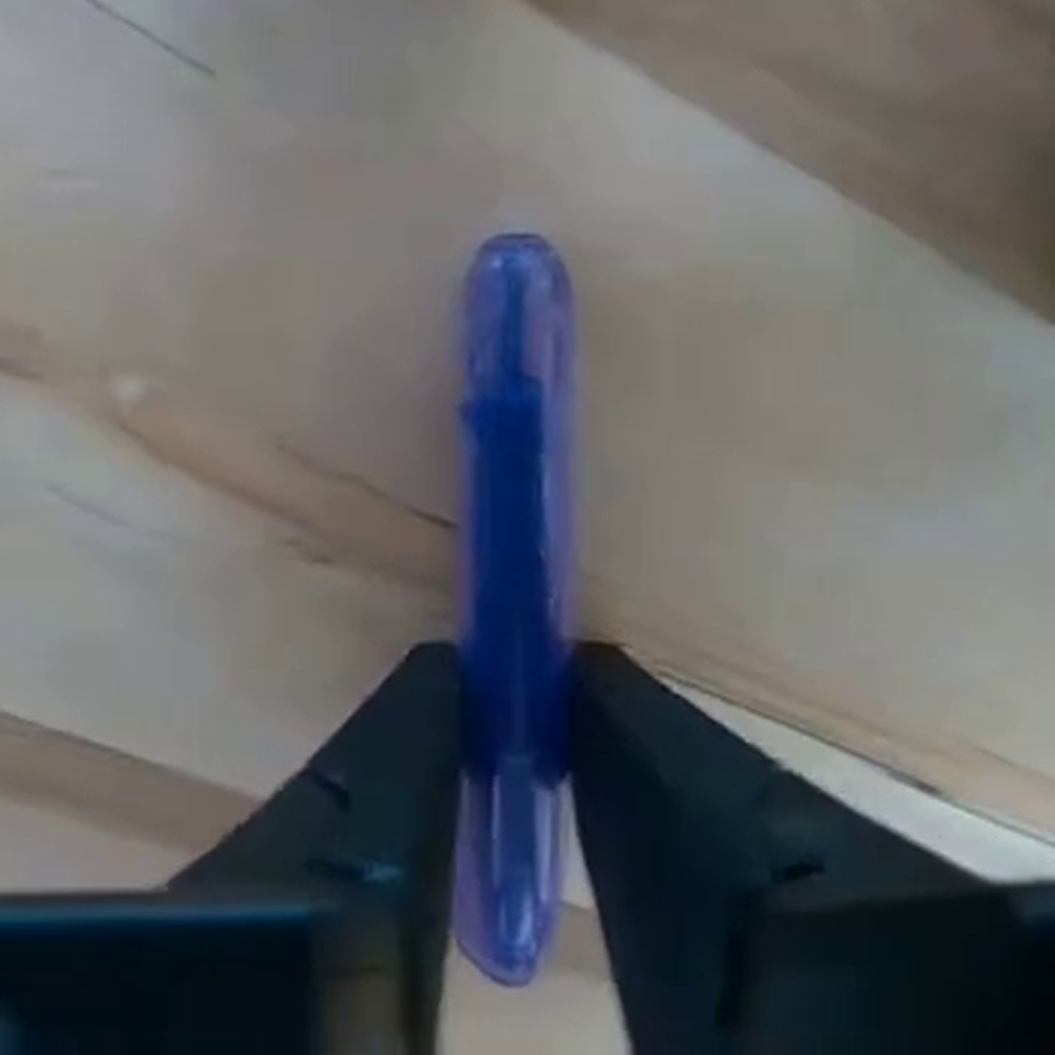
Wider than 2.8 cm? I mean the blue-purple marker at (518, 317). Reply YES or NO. NO
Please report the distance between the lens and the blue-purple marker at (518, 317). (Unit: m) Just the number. 0.083
